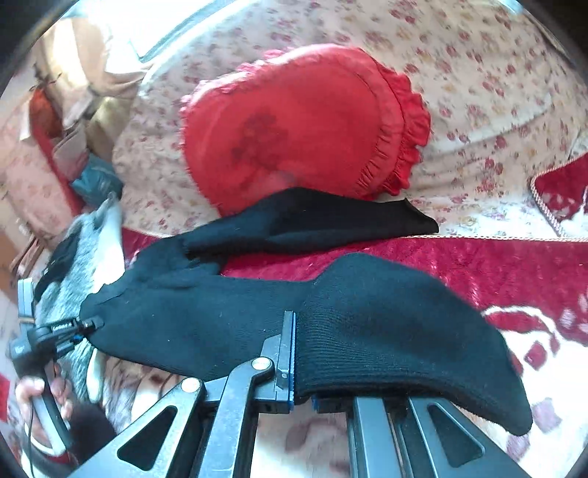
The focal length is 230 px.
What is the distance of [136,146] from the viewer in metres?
0.56

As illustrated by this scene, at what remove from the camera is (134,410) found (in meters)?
0.19

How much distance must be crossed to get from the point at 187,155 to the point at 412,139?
14.87 inches

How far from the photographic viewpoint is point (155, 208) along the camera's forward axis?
0.56 m

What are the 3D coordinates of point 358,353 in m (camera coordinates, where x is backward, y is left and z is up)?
(-0.078, -0.023, -0.035)

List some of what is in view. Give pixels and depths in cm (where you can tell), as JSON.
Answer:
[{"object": "red frilled heart-shaped cushion", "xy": [301, 121], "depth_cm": 26.1}, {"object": "red-and-cream patterned blanket", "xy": [495, 265]}]

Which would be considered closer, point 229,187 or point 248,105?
point 248,105

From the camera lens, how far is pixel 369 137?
0.26 metres

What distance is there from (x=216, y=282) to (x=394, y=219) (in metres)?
0.23

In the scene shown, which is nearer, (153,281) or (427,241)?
(427,241)

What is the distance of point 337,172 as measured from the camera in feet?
0.97

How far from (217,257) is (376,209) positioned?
0.761 feet

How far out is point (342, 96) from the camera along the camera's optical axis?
0.763 feet

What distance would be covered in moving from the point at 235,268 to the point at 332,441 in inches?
9.16

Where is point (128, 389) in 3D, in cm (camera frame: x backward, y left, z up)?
(-21.3, 23.4, -18.0)

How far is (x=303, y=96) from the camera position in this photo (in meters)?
0.24

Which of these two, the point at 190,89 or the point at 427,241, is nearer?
the point at 427,241

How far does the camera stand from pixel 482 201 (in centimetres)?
27.0
